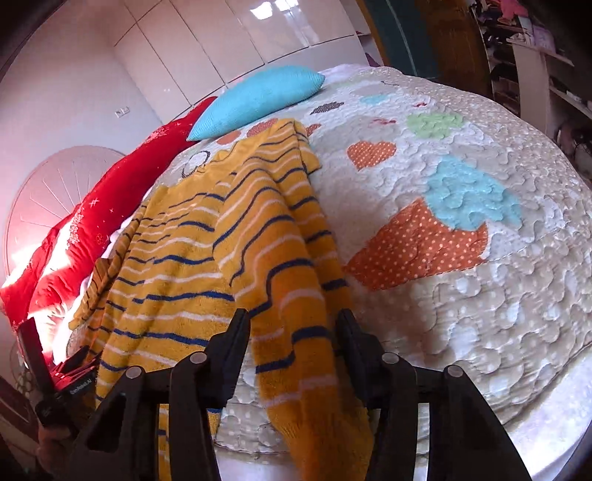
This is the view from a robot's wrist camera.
**In terms of distance to the camera, which is greater: pixel [245, 388] or pixel [452, 97]?**
Pixel [452, 97] is the more distant one.

**what is distance of pixel [106, 295] to the camera**
Roughly 305 millimetres.

**In three-dimensional space, how far apart are pixel [334, 258] and pixel [119, 203]?**
Roughly 766 millimetres in a straight line.

**in the picture how much farther away pixel [119, 203] is than pixel [453, 282]**
479 millimetres farther.

**Quick one: pixel [359, 165] nearer the lens than pixel [334, 258]? (yes/no)**
no

